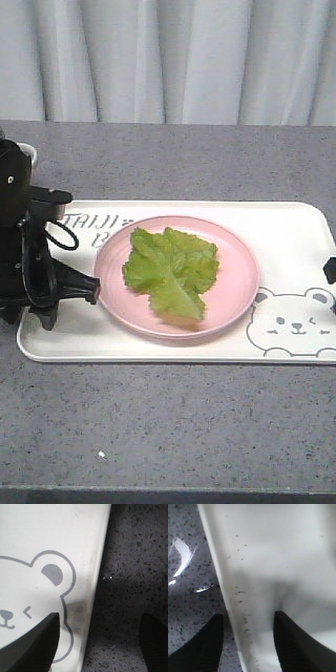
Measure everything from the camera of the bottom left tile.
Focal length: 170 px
The bear drawing at (10, 605) closer than 12 centimeters to the fingertips? True or false? Answer: True.
